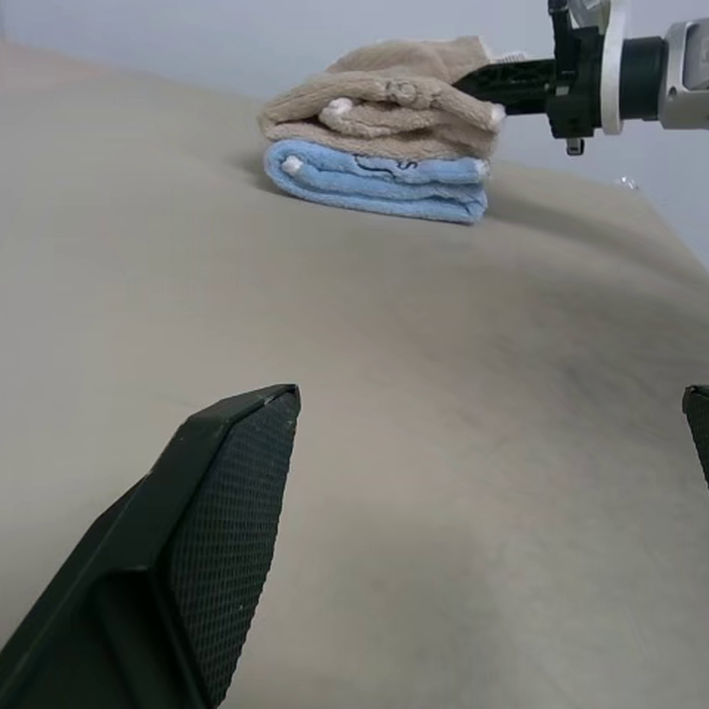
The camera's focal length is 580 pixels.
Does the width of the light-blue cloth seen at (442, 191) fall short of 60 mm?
Yes

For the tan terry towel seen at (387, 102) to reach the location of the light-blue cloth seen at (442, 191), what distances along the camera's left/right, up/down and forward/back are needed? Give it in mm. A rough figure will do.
right 35, then down 54, then forward 11

